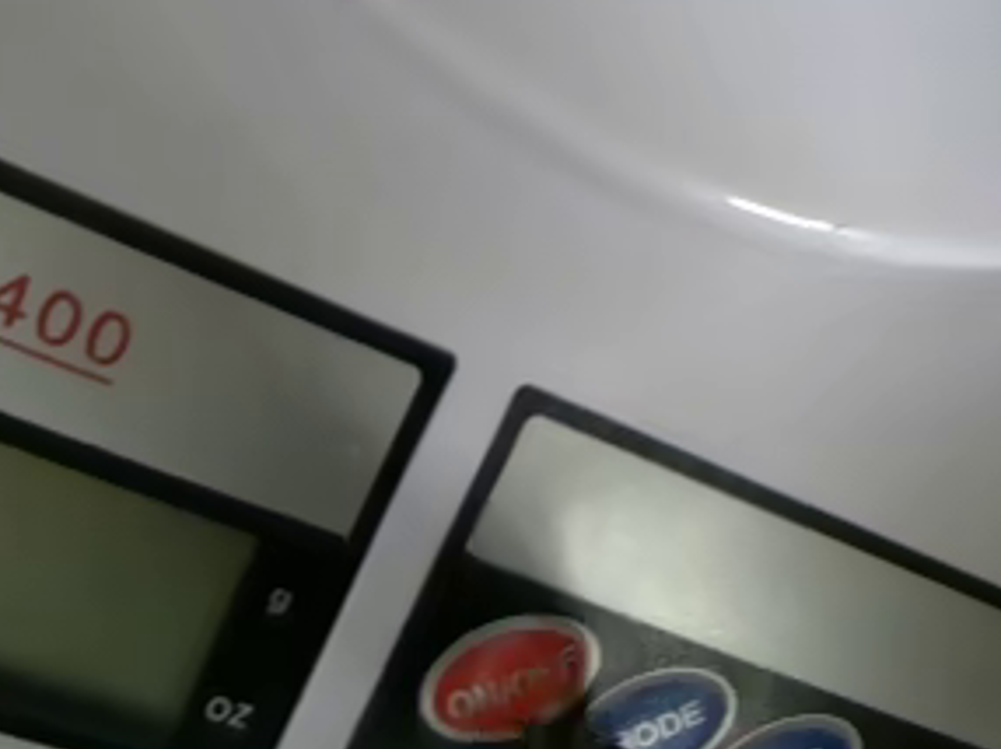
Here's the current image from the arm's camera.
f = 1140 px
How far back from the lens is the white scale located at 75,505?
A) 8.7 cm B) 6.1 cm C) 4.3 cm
A)

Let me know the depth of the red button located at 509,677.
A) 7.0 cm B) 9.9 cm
B)

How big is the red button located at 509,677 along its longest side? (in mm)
16 mm

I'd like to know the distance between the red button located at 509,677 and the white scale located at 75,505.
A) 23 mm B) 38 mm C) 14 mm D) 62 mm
B)

